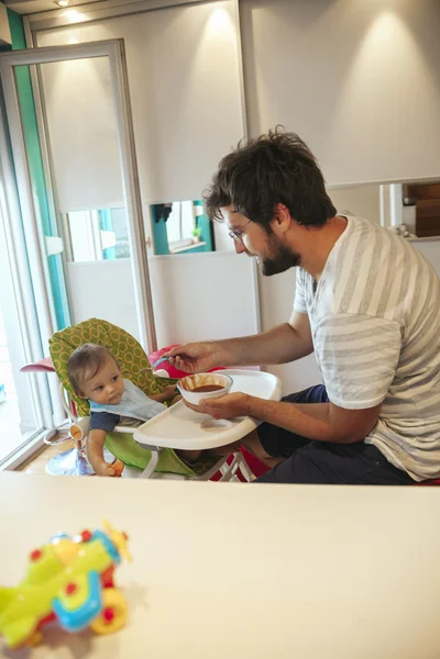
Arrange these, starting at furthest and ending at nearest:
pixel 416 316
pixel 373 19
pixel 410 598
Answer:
pixel 373 19 → pixel 416 316 → pixel 410 598

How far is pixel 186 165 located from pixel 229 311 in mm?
850

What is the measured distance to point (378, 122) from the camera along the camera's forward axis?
2.81 meters

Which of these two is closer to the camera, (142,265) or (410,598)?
(410,598)

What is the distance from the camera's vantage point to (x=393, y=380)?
136cm

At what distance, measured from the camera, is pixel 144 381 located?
2.11 meters

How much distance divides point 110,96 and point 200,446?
89.1 inches

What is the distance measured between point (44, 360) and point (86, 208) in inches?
39.5

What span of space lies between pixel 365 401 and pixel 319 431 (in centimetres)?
19

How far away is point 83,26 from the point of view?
2979mm

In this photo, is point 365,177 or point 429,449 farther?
point 365,177

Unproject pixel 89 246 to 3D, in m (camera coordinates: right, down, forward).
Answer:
(-0.78, -0.49, 3.24)

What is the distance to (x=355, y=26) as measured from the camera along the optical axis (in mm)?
2730

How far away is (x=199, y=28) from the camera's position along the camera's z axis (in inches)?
112

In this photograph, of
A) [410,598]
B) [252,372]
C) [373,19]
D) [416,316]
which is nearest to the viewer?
[410,598]

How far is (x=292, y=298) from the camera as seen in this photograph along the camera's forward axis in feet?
10.1

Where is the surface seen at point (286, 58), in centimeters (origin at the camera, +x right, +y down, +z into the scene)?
(34, -140, 281)

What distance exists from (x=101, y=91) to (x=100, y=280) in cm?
105

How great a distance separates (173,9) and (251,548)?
113 inches

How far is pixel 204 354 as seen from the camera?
6.01ft

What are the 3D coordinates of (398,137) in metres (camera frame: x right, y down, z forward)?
(0.92, -0.99, 2.81)

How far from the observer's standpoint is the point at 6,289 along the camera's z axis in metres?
3.20
